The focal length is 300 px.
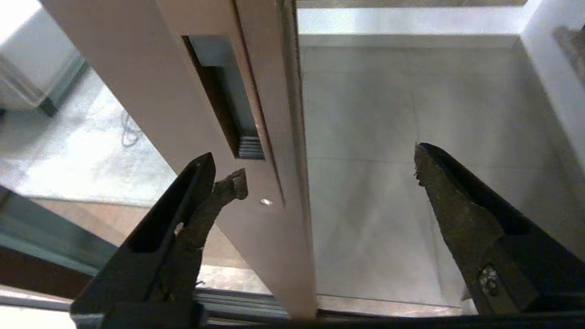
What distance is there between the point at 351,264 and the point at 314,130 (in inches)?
25.28

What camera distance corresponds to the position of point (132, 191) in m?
1.351

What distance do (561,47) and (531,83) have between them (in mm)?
244

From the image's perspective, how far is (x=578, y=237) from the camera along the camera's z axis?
1038mm

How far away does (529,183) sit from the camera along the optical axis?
116.0cm

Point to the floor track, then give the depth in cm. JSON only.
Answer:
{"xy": [256, 305], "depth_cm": 107.1}

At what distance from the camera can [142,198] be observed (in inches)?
52.28

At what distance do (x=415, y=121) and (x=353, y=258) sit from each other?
28.14 inches

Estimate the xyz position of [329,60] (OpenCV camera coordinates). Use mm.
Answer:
(208, -593, 1647)

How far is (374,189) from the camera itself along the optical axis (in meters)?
1.229

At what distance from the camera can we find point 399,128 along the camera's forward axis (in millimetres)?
1367

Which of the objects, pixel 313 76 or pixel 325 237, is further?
pixel 313 76

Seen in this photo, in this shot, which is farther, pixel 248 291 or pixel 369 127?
pixel 369 127

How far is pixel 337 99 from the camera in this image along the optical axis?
149.8 cm

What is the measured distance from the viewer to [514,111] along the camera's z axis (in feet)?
4.366

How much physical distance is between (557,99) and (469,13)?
0.594 m

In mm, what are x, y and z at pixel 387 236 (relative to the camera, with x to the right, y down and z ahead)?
(367, 272, 1124)
